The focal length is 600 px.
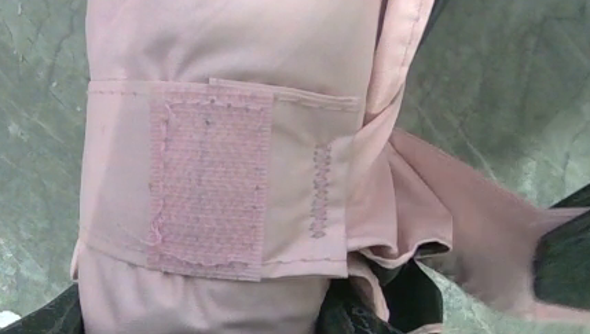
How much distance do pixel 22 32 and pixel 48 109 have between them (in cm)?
1.9

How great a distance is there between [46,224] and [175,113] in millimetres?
77

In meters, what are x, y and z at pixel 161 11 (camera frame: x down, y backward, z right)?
(-0.023, -0.088, -0.020)

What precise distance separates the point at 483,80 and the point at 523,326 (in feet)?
0.22

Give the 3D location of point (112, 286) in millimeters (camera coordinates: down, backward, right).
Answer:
(20, -95, -30)

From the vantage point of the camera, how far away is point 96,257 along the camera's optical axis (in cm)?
9.6

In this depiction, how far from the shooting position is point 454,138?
0.494 feet

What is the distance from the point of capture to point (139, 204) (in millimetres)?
92

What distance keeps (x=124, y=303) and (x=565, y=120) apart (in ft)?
0.38

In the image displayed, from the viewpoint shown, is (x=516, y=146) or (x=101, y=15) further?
(x=516, y=146)

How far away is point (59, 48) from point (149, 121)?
0.212 ft

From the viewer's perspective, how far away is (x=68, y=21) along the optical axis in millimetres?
139

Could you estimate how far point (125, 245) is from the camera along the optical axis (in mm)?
93

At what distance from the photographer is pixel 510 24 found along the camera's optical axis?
14.7 cm

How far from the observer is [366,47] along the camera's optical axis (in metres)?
0.10

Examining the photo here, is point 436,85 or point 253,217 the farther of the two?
point 436,85

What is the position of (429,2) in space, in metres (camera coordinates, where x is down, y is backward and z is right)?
(-0.027, -0.103, 0.022)

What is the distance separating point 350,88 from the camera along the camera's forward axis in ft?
0.32

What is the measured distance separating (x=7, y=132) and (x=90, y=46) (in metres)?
0.06

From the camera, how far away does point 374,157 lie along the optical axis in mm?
107

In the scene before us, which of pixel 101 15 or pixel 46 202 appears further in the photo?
pixel 46 202
